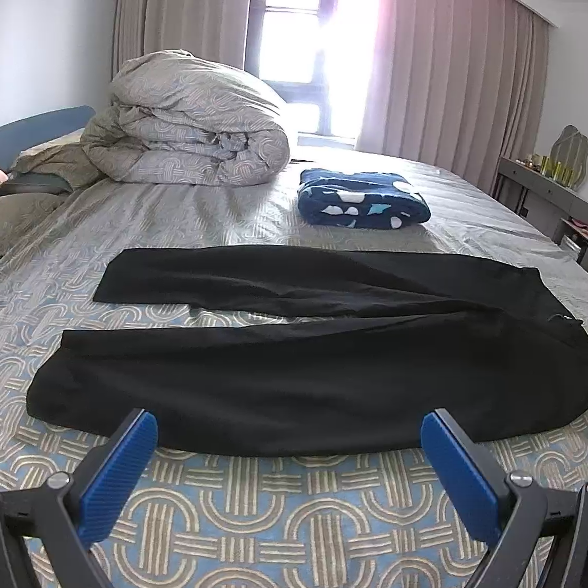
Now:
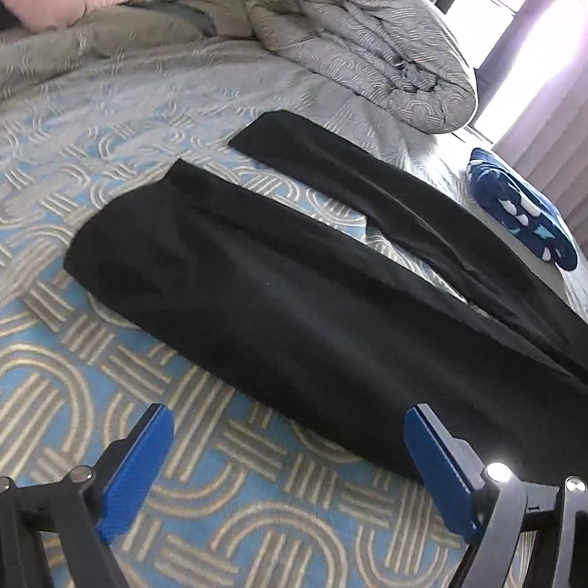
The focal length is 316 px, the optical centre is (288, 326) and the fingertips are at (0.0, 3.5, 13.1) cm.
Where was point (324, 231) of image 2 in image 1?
[159, 334]
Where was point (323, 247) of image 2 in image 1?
[163, 345]
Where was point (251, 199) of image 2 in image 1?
[110, 336]
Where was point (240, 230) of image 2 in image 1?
[107, 358]
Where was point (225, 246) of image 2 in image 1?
[98, 372]
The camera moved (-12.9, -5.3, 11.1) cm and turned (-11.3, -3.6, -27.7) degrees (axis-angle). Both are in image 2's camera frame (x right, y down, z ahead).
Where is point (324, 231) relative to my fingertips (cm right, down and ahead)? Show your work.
Same point in image 1: (159, 334)
Lens distortion: too large to triangulate
Depth: about 21.7 cm
Right of the camera: about 2.6 cm
Down from the camera: about -6.7 cm
From the fingertips = (right, down, depth) - fingertips = (2.6, -6.7, 21.7) - (0.0, 3.5, 13.1) = (2.6, -10.2, 8.6) cm
Between the fingers? no
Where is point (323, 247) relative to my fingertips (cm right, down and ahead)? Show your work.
Same point in image 1: (163, 345)
Lens distortion: too large to triangulate
Depth: about 20.8 cm
Right of the camera = (x - centre x) * depth / focal length = (323 - 288) * 20.8 / 316 = 2.3 cm
Down from the camera = (y - centre y) * depth / focal length = (247 - 326) * 20.8 / 316 = -5.2 cm
From the fingertips = (right, down, depth) - fingertips = (2.3, -5.2, 20.8) - (0.0, 3.5, 13.1) = (2.3, -8.7, 7.7) cm
Between the fingers? no
